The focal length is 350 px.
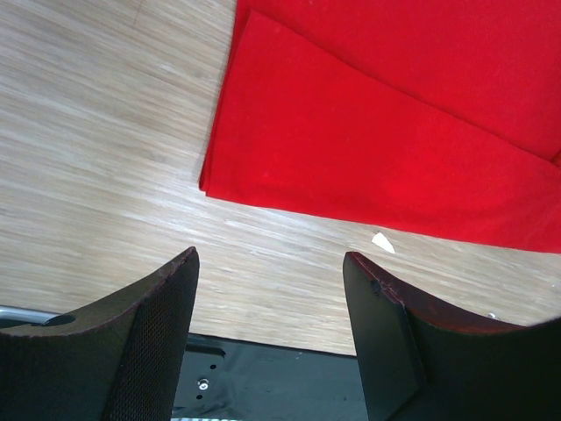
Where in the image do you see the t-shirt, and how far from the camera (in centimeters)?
[377, 131], 30.2 centimeters

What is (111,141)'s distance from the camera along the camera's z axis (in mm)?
247

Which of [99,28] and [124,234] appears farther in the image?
[124,234]

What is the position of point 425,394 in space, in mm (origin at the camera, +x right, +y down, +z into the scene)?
(30, 38, 70)

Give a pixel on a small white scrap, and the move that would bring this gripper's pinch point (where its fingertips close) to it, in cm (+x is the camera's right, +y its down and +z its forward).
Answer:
(383, 240), offset (10.8, 1.1, 20.4)

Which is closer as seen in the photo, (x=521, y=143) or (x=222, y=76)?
(x=222, y=76)

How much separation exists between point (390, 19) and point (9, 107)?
281mm

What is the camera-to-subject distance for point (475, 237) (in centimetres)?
38.6

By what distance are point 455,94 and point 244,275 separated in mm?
255

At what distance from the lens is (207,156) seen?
0.270m

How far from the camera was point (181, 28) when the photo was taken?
233 millimetres

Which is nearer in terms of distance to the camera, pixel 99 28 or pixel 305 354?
pixel 99 28

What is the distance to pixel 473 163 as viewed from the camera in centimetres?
34.6

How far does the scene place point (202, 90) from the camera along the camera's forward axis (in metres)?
0.252

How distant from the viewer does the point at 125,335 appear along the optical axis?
75 millimetres

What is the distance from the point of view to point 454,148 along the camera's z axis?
333 millimetres

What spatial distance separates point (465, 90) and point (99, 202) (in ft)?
1.076

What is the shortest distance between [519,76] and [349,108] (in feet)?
0.586

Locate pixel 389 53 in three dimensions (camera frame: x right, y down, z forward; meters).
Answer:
(0.089, -0.130, 0.280)
